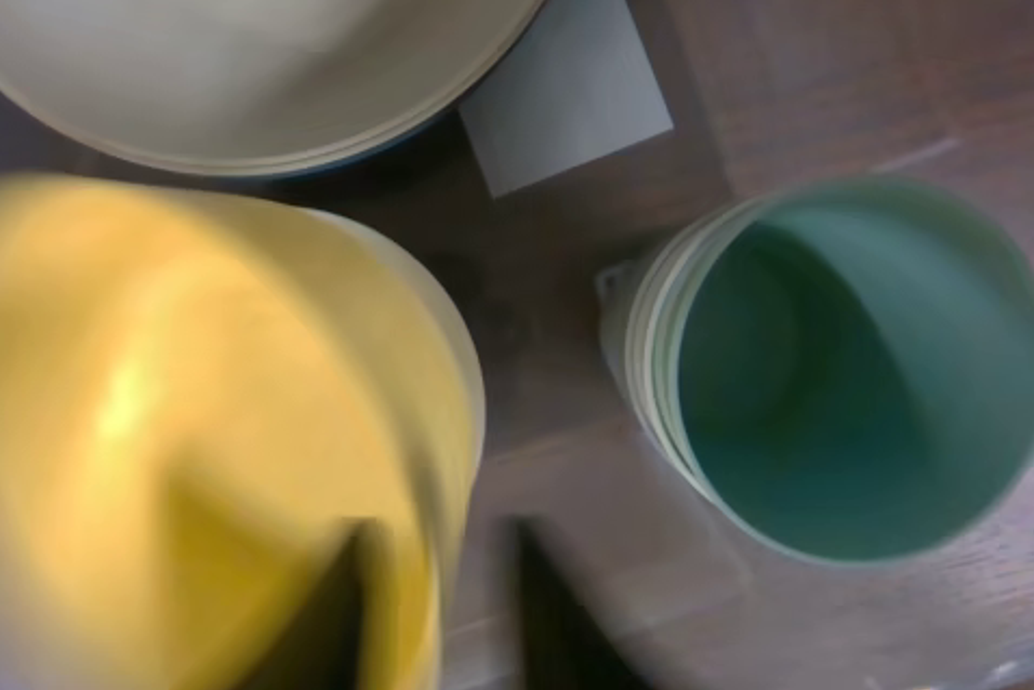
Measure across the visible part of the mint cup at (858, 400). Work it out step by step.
Real size ≈ 7.8 cm
Edges: (858, 178), (858, 561)
Size in the image = 561 − 178 = 383 px
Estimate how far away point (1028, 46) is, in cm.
26.0
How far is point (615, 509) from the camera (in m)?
0.27
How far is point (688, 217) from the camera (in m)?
0.26
